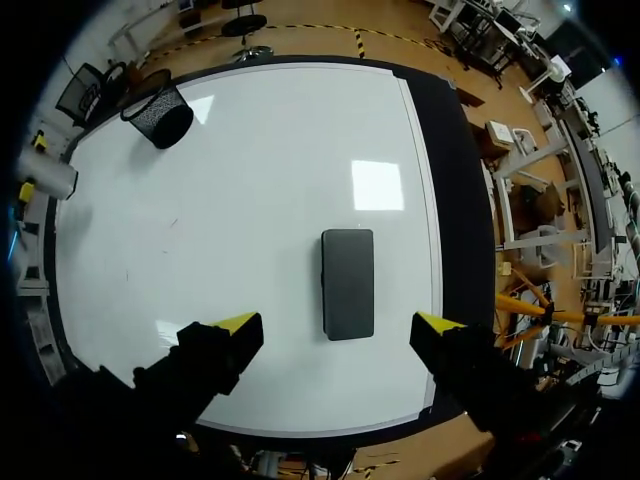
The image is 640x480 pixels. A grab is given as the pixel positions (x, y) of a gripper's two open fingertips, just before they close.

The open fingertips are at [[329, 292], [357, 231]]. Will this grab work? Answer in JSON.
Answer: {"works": false, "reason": "finger_hits_object"}

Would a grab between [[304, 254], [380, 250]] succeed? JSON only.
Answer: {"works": true}

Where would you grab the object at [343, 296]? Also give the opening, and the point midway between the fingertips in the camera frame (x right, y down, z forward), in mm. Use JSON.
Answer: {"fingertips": [[307, 281], [378, 282]], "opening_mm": 76, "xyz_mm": [12, 44, 218]}

